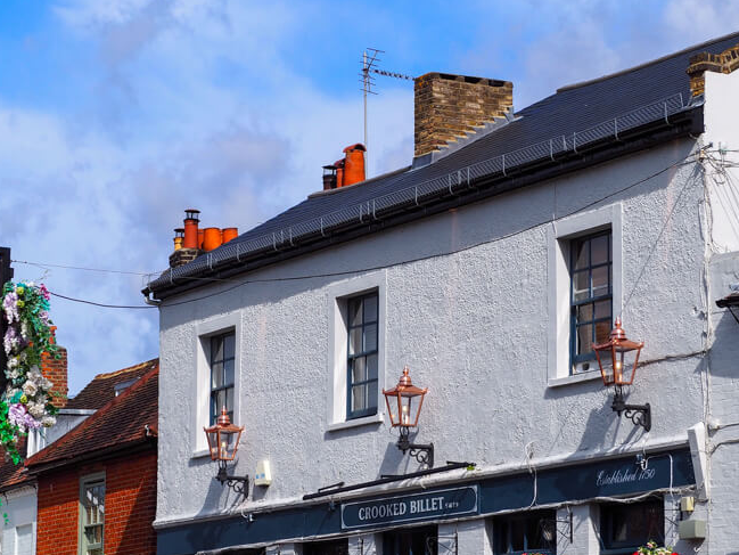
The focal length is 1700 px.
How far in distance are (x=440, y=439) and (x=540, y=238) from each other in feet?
9.15

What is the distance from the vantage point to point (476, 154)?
23110 mm

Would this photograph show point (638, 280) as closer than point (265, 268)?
Yes

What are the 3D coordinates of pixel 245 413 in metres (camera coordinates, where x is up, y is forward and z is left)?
(-1.90, 23.85, 1.74)

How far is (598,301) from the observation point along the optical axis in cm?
1864

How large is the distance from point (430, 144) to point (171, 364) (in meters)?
5.12

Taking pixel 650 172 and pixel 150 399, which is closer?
pixel 650 172

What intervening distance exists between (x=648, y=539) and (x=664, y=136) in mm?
4126

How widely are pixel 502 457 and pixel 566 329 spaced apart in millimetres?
1655

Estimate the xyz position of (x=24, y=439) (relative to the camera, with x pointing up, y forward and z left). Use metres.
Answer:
(-3.16, 33.04, 6.74)

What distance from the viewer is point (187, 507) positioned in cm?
2462

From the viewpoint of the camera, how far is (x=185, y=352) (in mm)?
25285

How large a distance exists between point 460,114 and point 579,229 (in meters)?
6.78

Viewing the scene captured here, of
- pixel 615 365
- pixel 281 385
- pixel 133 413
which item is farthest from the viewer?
pixel 133 413

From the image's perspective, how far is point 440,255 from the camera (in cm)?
2083

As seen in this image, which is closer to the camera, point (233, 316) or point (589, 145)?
point (589, 145)

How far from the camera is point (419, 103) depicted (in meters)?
25.2

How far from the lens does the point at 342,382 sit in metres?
22.2

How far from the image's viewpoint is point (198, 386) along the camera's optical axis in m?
24.7

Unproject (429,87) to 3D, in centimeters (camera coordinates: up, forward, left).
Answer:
(279, 2506, -88)

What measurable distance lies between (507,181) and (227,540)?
706 cm

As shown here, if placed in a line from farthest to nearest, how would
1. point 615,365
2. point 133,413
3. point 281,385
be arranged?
1. point 133,413
2. point 281,385
3. point 615,365

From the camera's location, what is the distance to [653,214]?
17.7 metres
